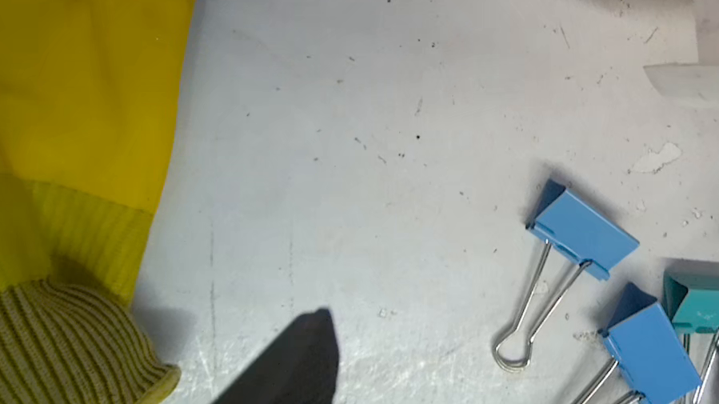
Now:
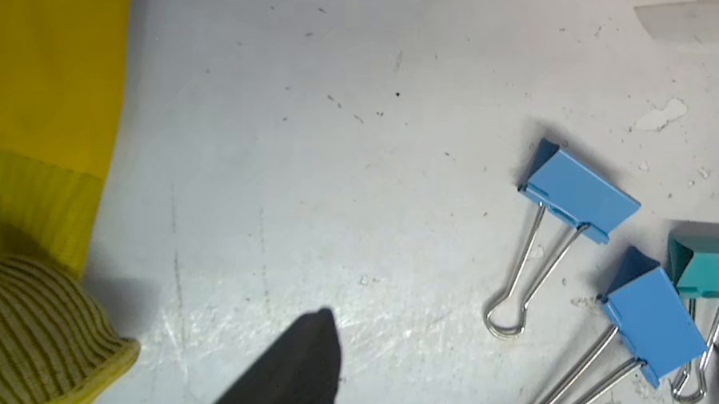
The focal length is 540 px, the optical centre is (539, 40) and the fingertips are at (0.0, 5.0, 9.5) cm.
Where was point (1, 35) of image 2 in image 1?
[73, 82]
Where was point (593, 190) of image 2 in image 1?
[595, 228]
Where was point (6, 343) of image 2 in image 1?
[71, 366]
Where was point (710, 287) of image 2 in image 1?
[703, 323]
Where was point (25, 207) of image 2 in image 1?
[82, 240]
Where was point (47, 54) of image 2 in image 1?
[113, 99]
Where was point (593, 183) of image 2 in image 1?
[595, 222]
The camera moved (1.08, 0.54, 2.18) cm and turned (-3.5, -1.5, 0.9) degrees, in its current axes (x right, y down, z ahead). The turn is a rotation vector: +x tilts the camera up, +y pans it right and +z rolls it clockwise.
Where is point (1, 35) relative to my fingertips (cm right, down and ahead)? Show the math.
Same point in image 1: (73, 82)
Lens distortion: small
Without the rotation = (73, 82) rotated by (3.5, 1.5, -0.9) degrees = (99, 55)
Disparity in x = 99 - 1 = 98 px
Pixels from centre = 99 - 539 = -440 px
Depth = (focal length * move right - pixels from centre * move ahead) / disparity = (540 * 1.08 - (-440) * 2.18) / 98 = (583.2 - (-959.2)) / 98 = 1542.4 / 98 = 15.7 cm
Right of the camera = (x - centre x) * depth / focal length = (1 - 539) * 15.7 / 540 = -15.6 cm
Down from the camera = (y - centre y) * depth / focal length = (35 - 40) * 15.7 / 540 = -0.1 cm
Offset = (right, down, depth) - fingertips = (-15.6, -0.1, 15.7) - (0.0, 5.0, 9.5) = (-15.6, -5.1, 6.2) cm
Between the fingers? no
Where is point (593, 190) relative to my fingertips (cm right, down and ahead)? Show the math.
Same point in image 1: (595, 228)
Lens distortion: small
Without the rotation = (595, 228) rotated by (3.5, 1.5, -0.9) degrees = (611, 191)
Disparity in x = 611 - 593 = 18 px
Pixels from centre = 611 - 539 = 72 px
Depth = (focal length * move right - pixels from centre * move ahead) / disparity = (540 * 1.08 - 72 * 2.18) / 18 = (583.2 - 156.96) / 18 = 426.24 / 18 = 23.7 cm
Right of the camera ≈ 2.4 cm
Down from the camera ≈ 6.2 cm
Offset = (right, down, depth) - fingertips = (2.4, 6.2, 23.7) - (0.0, 5.0, 9.5) = (2.4, 1.2, 14.2) cm
Between the fingers? no
